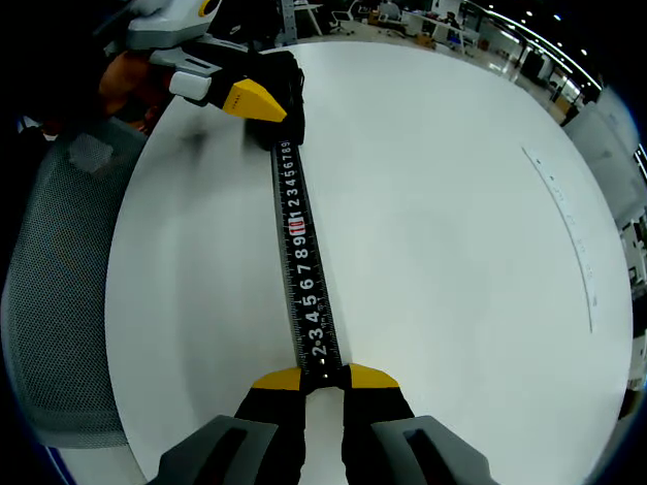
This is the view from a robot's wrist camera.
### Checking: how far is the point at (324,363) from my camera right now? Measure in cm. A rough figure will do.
10

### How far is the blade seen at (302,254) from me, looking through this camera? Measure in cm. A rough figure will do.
13

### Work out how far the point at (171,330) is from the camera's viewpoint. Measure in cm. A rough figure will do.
13

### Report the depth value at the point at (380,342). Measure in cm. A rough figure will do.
12

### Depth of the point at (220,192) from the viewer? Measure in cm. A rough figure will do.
17

